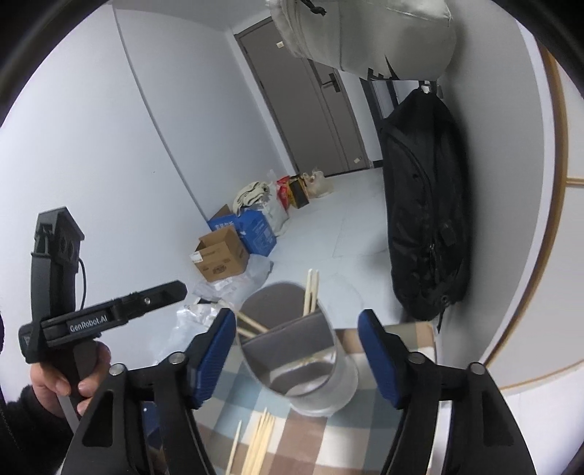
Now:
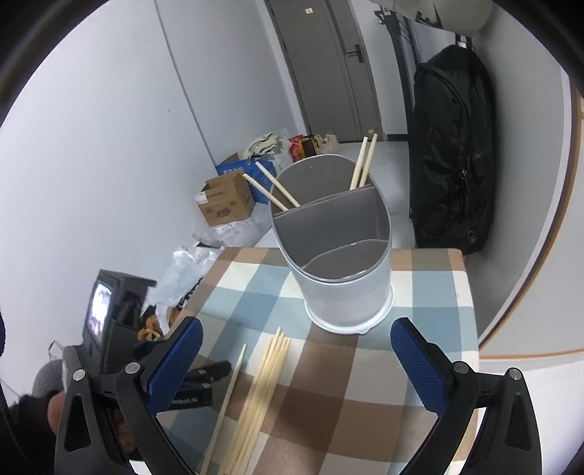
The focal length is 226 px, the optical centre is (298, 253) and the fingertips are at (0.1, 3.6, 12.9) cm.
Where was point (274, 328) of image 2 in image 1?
[262, 408]
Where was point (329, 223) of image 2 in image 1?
[289, 343]
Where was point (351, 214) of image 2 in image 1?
[306, 335]
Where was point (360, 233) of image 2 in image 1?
[318, 345]
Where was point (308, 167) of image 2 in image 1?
[266, 294]
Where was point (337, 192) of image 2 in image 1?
[292, 319]
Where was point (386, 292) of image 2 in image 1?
[349, 381]
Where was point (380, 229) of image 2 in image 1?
[333, 342]
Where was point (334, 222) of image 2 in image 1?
[292, 342]
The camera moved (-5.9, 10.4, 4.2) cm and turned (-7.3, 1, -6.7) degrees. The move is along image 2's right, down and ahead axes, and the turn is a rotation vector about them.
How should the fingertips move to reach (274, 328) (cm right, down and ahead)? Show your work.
Match in image 1: (262, 408)
Lens distortion: too large to triangulate
Estimated depth ≈ 28.8 cm
Right of the camera ≈ -3.3 cm
Down from the camera ≈ 10.1 cm
Offset = (right, down, depth) − fingertips = (-3.3, 10.1, 28.8) − (0.1, 3.6, 12.9) = (-3.4, 6.5, 15.9) cm
Is that point where the fingertips would close? no
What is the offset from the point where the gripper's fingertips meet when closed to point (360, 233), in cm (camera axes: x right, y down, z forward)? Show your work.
Match in image 1: (318, 345)
Lens distortion: too large to triangulate
Estimated depth ≈ 24.2 cm
Right of the camera ≈ 6.8 cm
Down from the camera ≈ -2.1 cm
Offset = (right, down, depth) − fingertips = (6.8, -2.1, 24.2) − (0.1, 3.6, 12.9) = (6.7, -5.7, 11.3) cm
Is that point where the fingertips would close? no
